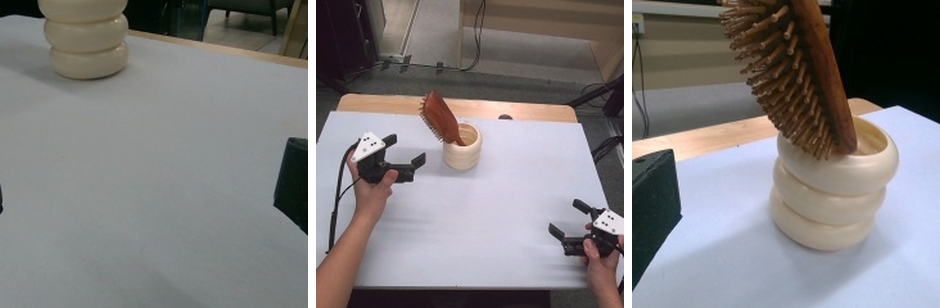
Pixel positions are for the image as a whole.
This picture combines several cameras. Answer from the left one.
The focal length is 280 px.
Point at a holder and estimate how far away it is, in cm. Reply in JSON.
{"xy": [88, 40], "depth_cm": 31.2}
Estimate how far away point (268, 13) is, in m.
2.94
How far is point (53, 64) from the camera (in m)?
0.35
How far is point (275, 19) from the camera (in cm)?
298.1
